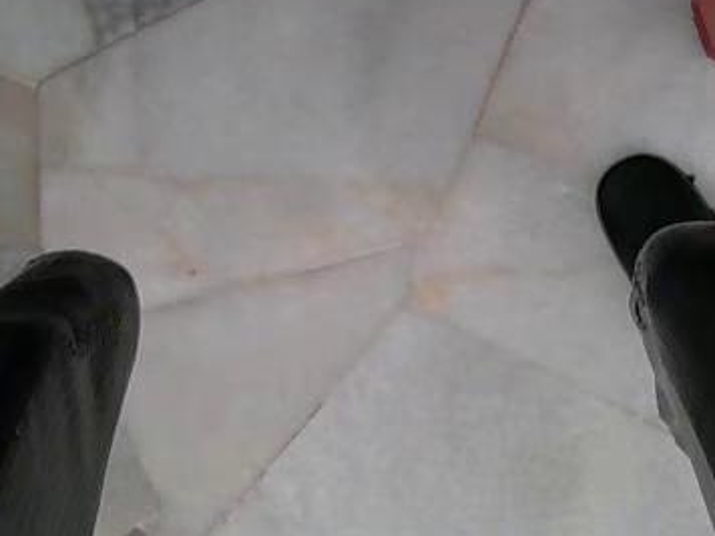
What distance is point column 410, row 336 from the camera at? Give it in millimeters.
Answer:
~662 millimeters
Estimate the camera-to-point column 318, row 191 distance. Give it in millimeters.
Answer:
~667 millimeters
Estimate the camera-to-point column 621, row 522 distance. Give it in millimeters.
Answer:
~634 millimeters
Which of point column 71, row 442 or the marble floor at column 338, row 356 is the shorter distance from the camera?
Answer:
Point column 71, row 442
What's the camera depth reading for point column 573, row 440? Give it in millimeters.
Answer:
~636 millimeters
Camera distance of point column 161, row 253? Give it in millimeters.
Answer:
~720 millimeters
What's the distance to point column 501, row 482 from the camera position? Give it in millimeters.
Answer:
~657 millimeters
